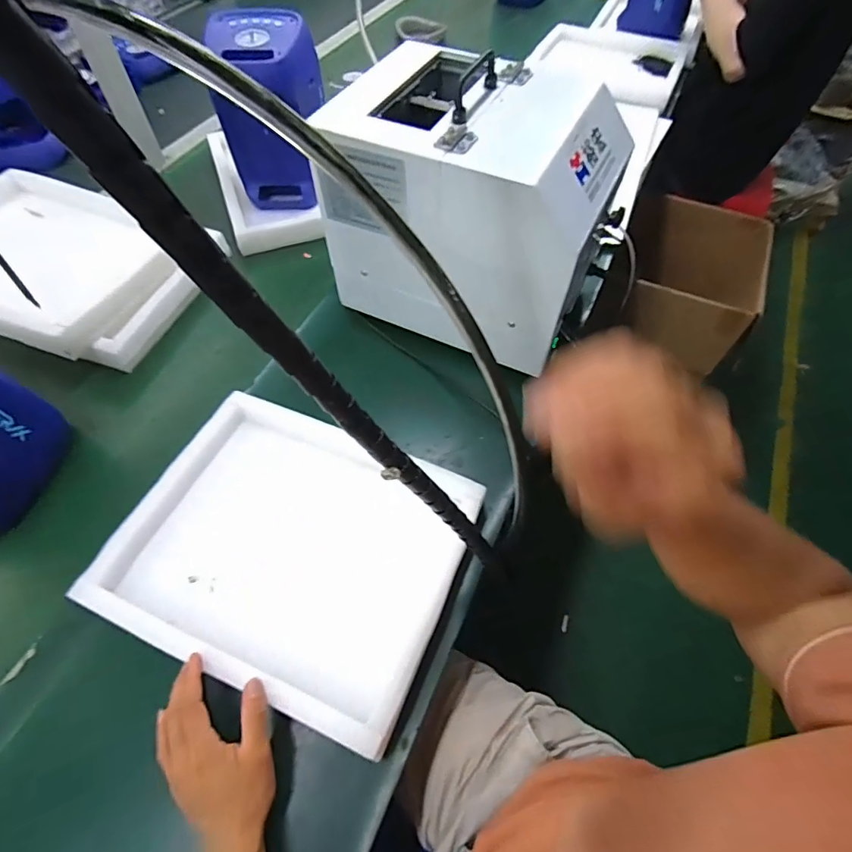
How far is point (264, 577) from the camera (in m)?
0.49
